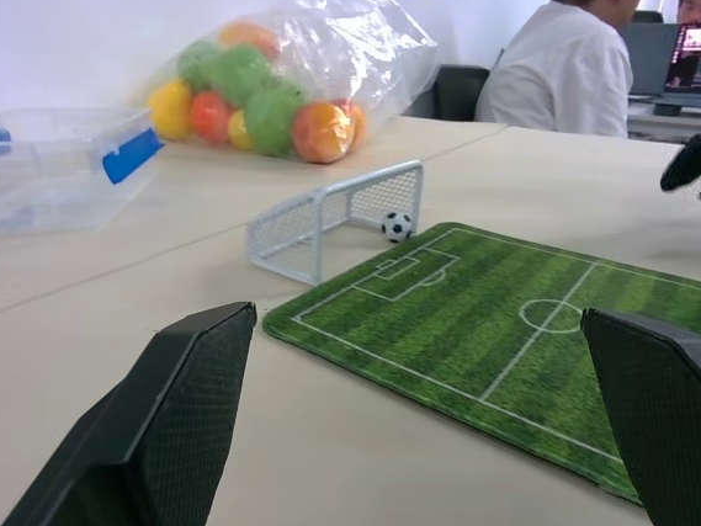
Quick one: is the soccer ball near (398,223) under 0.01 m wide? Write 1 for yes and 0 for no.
0
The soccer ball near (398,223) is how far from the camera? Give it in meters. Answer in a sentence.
The distance from the camera to the soccer ball near (398,223) is 0.331 m.
